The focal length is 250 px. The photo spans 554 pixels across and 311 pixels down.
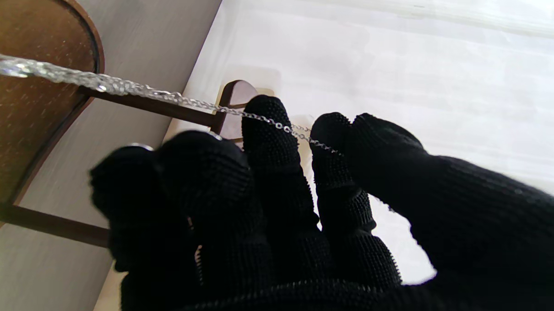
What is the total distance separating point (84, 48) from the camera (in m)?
0.271

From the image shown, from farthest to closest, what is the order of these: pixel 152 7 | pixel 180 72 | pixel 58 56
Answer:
pixel 180 72 → pixel 152 7 → pixel 58 56

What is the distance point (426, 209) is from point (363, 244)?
0.148ft

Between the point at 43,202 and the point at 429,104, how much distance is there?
612mm

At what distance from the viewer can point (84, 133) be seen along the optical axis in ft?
1.011

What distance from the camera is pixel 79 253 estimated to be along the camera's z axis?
35.2 cm

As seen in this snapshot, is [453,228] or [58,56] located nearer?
[453,228]

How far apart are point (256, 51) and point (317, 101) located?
17.3 centimetres

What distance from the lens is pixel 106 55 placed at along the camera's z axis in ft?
1.007

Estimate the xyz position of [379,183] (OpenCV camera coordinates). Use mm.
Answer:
(31, 8, 75)

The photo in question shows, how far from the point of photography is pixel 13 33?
20.2cm

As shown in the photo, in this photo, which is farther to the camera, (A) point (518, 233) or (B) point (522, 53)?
(B) point (522, 53)

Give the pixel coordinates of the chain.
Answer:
[127,87]

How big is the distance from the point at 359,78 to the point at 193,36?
1.145ft

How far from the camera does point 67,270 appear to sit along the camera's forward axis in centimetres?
33.7

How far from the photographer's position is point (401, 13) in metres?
0.545

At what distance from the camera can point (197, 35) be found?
527mm

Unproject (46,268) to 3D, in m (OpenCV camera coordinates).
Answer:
(-0.269, 0.132, 0.302)
